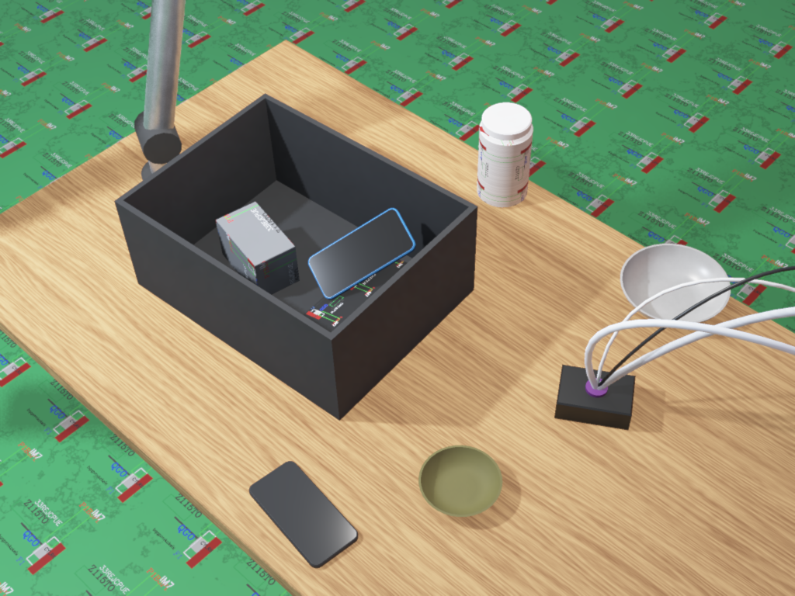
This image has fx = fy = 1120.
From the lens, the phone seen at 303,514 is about 1.39 metres away.
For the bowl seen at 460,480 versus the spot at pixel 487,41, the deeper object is the spot at pixel 487,41.
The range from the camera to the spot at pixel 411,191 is 1.59 metres.
